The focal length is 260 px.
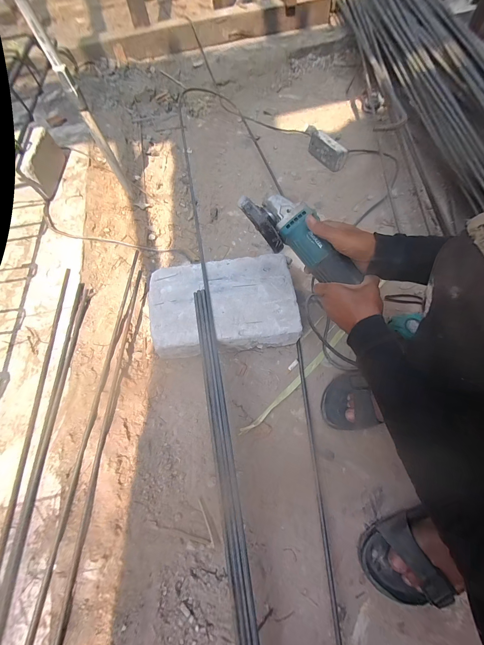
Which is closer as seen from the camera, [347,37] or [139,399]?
[139,399]

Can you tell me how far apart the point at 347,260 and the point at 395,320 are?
0.264 meters

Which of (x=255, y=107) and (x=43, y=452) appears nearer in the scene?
(x=43, y=452)

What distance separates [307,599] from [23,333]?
77.9 centimetres

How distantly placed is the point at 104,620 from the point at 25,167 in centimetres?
101.4

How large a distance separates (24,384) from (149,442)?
301 millimetres

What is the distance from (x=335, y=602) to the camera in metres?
0.402

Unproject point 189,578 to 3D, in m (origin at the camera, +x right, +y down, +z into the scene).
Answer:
(-0.090, 0.442, 0.443)

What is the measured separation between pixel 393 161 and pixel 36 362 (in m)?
1.086

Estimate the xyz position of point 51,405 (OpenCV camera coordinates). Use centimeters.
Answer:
(-39.4, 17.2, 53.1)

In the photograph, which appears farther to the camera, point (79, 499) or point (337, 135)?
point (337, 135)

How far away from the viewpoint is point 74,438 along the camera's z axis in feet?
1.648

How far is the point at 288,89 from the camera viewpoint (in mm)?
1034

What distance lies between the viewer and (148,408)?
1.851 ft

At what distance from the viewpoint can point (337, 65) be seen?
104.2 cm

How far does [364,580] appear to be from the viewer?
0.429 m

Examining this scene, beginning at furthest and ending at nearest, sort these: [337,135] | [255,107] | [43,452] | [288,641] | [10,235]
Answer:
[255,107] > [337,135] > [10,235] > [43,452] > [288,641]

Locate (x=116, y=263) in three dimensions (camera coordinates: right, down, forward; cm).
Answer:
(-34.7, -16.3, 70.9)

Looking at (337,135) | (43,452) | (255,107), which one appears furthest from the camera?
(255,107)

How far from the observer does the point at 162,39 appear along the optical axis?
1.058 metres

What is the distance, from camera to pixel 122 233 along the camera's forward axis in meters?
0.754

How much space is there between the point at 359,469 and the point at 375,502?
56 mm

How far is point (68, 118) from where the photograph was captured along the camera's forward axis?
3.137ft
